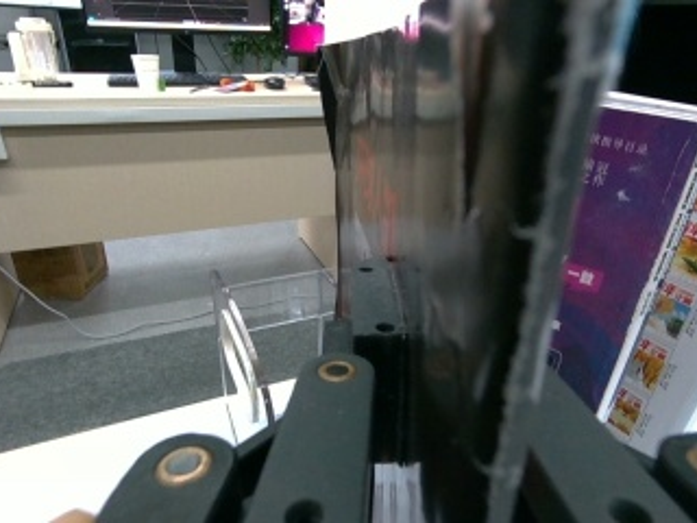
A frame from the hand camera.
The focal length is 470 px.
Question: how far between the spot at 231,249 and the spot at 96,290
(in feet) A rough figure will do. Don't use digits.
Answer: Two feet.

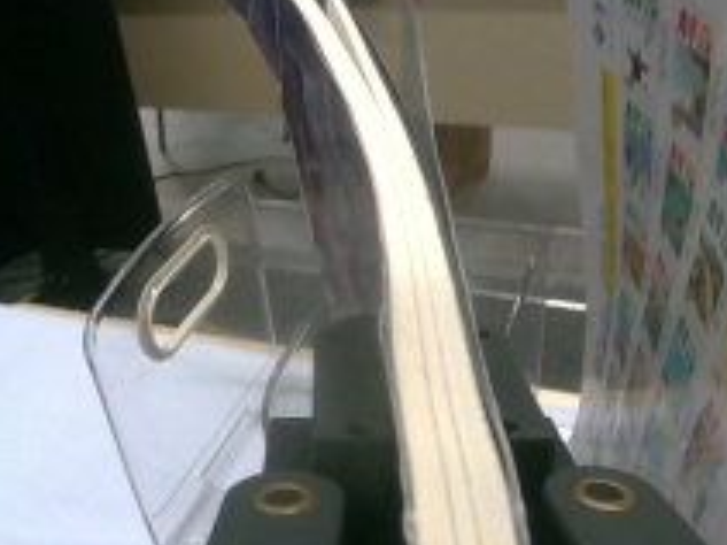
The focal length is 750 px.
Question: how far between the spot at 163,153 and the spot at 621,536
(in feet) A rough figure will do. Don't use digits.
Answer: Eight feet.

